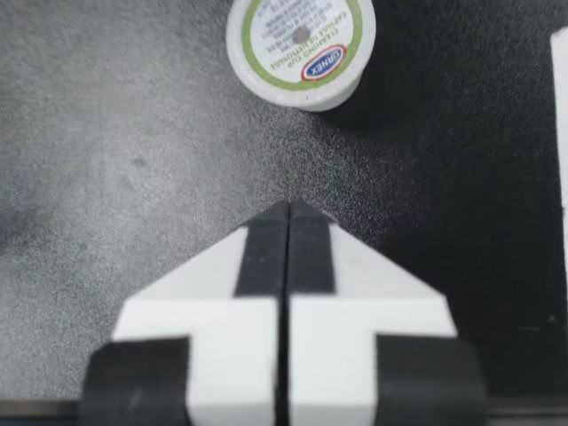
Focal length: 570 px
**Can you tell how far the capsule at (301, 45) is from the camera (centimeters)? Tell me briefly.**
Estimated at 19.9 cm.

**Give me the depth of the surface at (64, 348). Use centimeters. Tell me briefly.**
23.8 cm.

**hey which is further back, the surface at (201, 290) or the surface at (201, 139)
Answer in a sentence.**
It would be the surface at (201, 139).

**What is the distance between the capsule at (301, 45) and the surface at (122, 220), measured point to point (centimeters)? Tell me briefly.**
Straight line: 10.3 cm.

**I'd like to know the distance between the surface at (153, 144) and the surface at (64, 348). Use centimeters. Answer in a sentence.**
I'd say 9.4 cm.

**Tell me how far it is between the surface at (25, 215) and the surface at (201, 139). Use centimeters. Tell me briefly.**
8.5 cm or so.

**Along the viewing direction, how far away is the surface at (122, 220) (centimeters)? Answer in a sentence.**
It's roughly 23.7 cm from the lens.

**Tell me the distance from the viewpoint to the surface at (351, 353). Use centimeters. Tell me briefly.**
6.4 cm.

